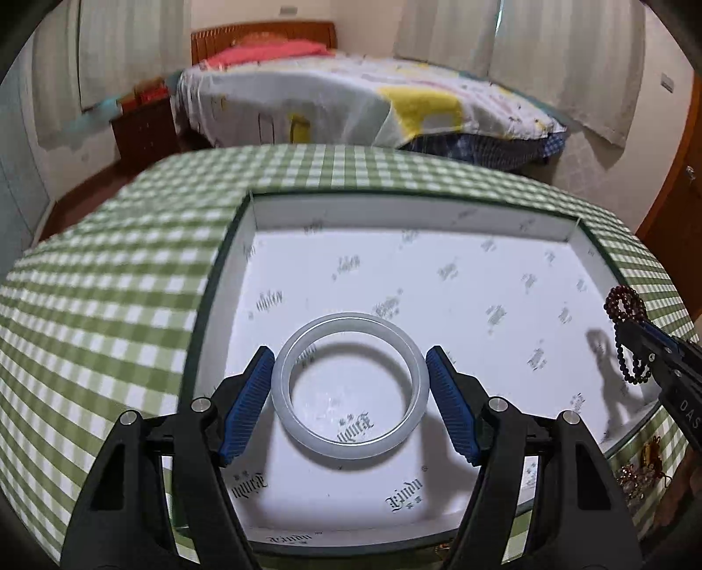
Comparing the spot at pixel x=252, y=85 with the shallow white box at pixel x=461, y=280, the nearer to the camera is the shallow white box at pixel x=461, y=280.
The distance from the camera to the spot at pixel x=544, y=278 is 19.1 centimetres.
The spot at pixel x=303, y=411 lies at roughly 12.0 centimetres from the camera.
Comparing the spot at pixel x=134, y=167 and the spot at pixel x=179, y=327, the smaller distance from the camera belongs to the spot at pixel x=179, y=327.
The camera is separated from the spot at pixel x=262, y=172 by 30.7 centimetres.
